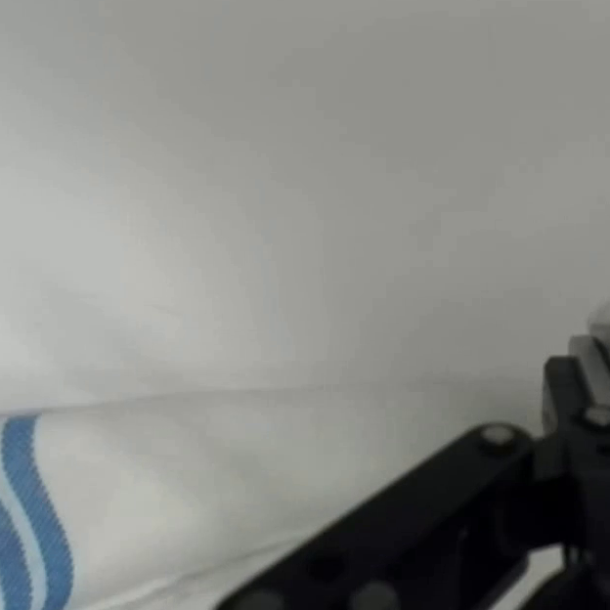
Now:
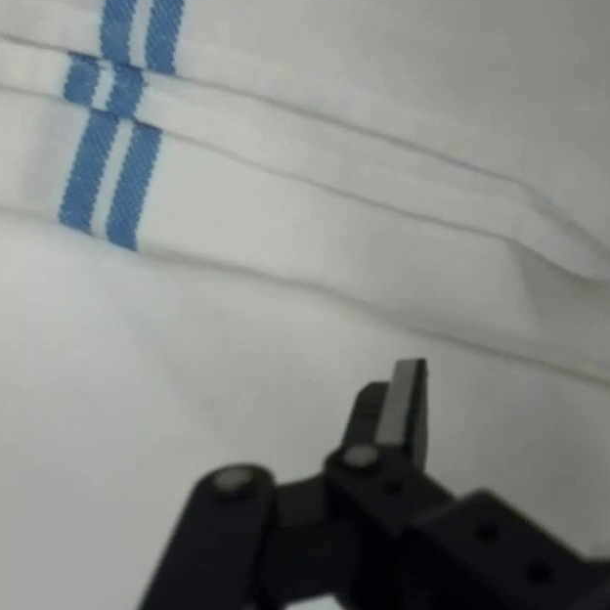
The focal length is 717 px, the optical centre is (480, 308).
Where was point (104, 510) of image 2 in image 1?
out of view
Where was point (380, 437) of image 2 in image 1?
on the gripper
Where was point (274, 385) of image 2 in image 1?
out of view
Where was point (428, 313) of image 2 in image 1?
out of view
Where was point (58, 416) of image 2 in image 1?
out of view
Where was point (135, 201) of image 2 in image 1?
out of view
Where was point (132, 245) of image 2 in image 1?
out of view
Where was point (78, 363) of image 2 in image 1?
out of view
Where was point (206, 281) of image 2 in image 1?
out of view
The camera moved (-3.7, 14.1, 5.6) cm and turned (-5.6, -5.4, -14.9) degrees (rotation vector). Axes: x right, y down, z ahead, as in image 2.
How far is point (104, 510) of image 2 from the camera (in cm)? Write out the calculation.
Match in image 1: out of view, so can't triangulate
Estimated depth ≈ 29.7 cm
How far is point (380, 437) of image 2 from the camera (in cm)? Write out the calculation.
Match in image 1: it moves with the camera, so can't triangulate
Estimated depth ≈ 12.4 cm
